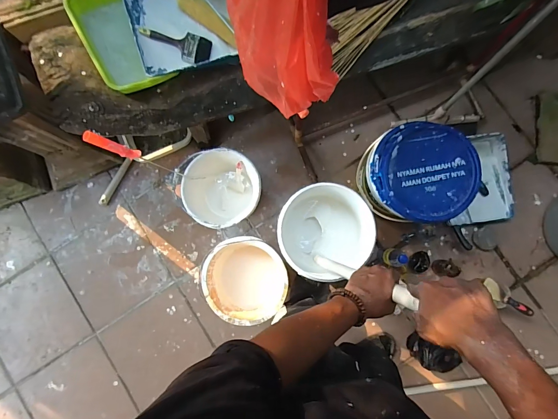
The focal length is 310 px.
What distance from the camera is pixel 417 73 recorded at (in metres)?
1.358

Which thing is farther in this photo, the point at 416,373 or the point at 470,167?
the point at 416,373

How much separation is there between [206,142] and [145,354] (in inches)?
36.22

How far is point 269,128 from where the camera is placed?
4.638 feet

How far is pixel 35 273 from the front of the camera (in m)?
1.319

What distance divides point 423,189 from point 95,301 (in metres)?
1.336

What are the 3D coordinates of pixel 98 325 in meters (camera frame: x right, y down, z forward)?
(-0.763, 0.490, 1.328)

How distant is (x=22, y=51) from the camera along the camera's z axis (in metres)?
1.057

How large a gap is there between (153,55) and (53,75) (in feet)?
1.011

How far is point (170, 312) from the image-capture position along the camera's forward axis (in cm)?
131.0

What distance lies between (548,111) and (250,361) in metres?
1.565

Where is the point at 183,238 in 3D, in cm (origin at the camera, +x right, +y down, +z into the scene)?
(-40.2, 12.4, 132.7)

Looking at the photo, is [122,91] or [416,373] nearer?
[122,91]

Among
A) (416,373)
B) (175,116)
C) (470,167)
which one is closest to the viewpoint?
(470,167)

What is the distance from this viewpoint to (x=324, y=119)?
1.261 meters

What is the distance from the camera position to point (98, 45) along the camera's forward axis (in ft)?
3.235

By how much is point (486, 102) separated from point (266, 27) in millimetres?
1221

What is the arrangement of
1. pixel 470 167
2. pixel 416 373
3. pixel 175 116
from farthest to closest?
1. pixel 416 373
2. pixel 175 116
3. pixel 470 167

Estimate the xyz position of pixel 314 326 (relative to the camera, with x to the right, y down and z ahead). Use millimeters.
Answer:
(49, 163, 438)

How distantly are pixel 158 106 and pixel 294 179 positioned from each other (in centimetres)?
58.1

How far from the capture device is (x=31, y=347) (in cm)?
130.0

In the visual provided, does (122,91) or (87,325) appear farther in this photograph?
(87,325)

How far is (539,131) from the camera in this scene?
4.298 ft
